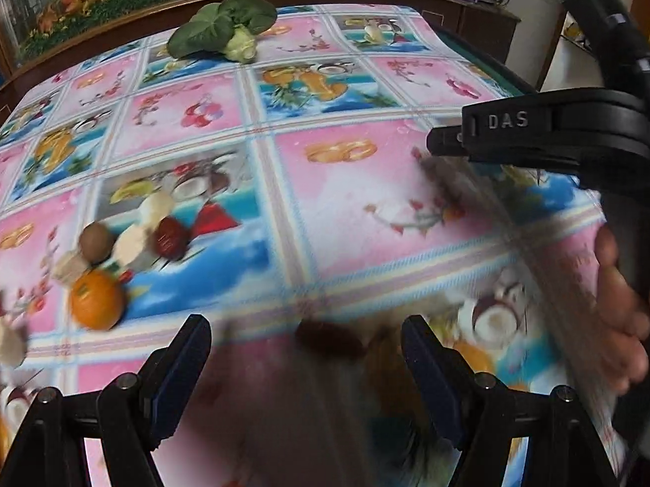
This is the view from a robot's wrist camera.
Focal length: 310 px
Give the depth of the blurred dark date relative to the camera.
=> 140 millimetres.
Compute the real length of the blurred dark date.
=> 33 millimetres.
